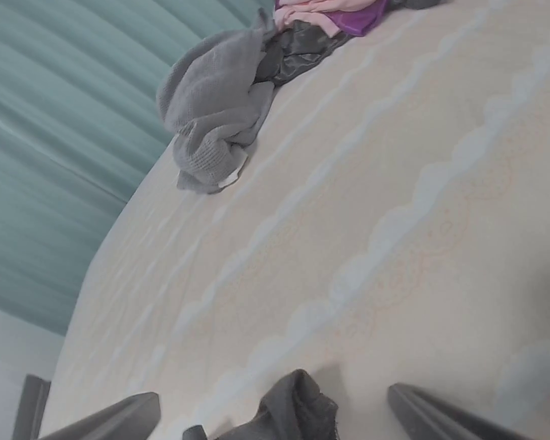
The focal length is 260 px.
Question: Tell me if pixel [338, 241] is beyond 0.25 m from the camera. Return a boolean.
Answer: False

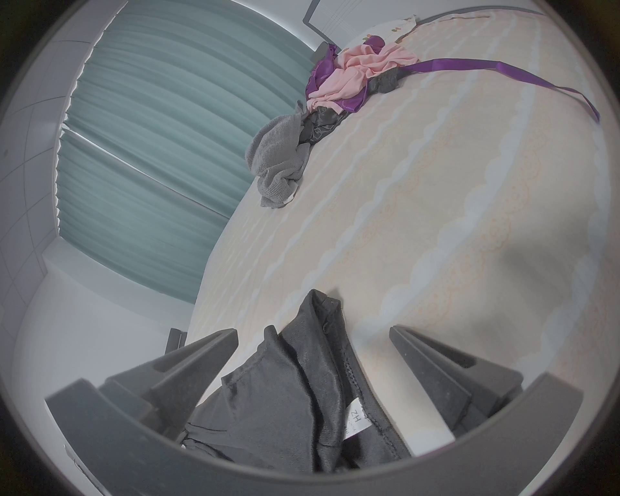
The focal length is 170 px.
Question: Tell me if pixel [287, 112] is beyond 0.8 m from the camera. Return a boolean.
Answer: True

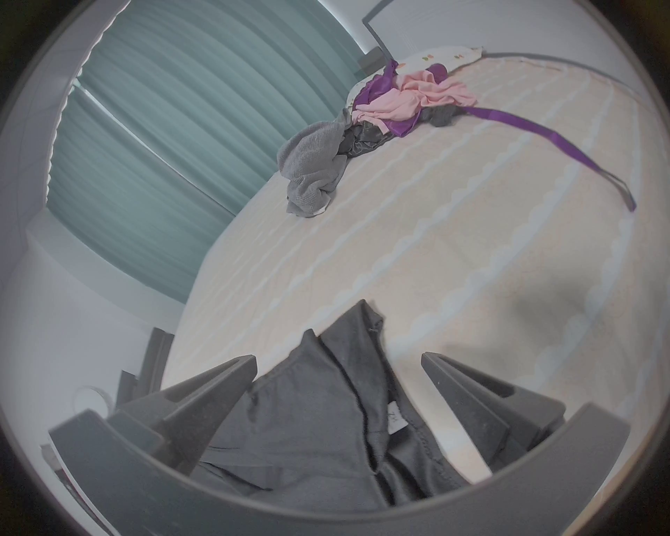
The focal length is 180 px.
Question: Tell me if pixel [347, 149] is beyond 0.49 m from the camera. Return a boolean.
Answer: False

